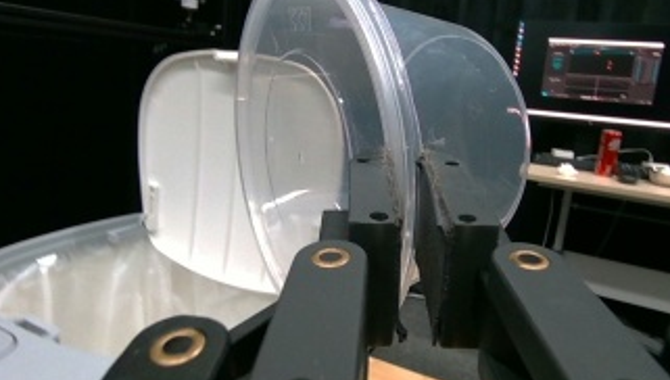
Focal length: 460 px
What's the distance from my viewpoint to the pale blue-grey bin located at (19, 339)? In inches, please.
7.6

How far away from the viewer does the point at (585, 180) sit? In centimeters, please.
129.8

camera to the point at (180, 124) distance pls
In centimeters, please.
32.5

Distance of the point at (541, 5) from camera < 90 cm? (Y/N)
N

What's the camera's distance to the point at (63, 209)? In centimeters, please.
116.4

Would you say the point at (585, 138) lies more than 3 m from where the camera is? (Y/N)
N

